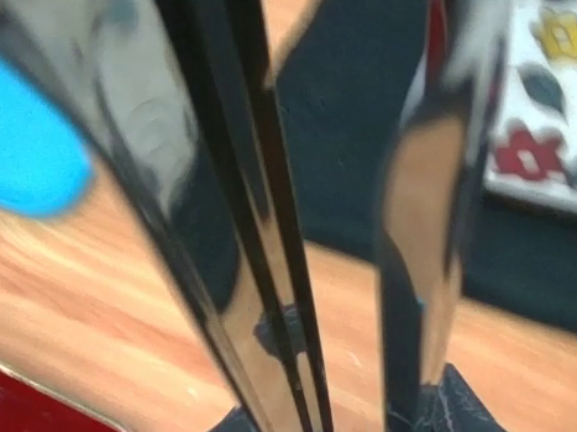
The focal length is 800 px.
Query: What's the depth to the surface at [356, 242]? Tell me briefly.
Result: Estimated at 37.7 centimetres.
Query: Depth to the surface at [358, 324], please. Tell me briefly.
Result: 36.8 centimetres.
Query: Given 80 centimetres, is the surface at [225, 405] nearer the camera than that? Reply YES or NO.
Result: YES
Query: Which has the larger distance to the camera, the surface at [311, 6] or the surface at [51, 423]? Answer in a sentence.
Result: My answer is the surface at [311, 6].
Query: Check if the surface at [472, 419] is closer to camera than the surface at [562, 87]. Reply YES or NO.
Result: YES
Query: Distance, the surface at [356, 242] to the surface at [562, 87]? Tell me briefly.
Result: Just about 13.6 centimetres.
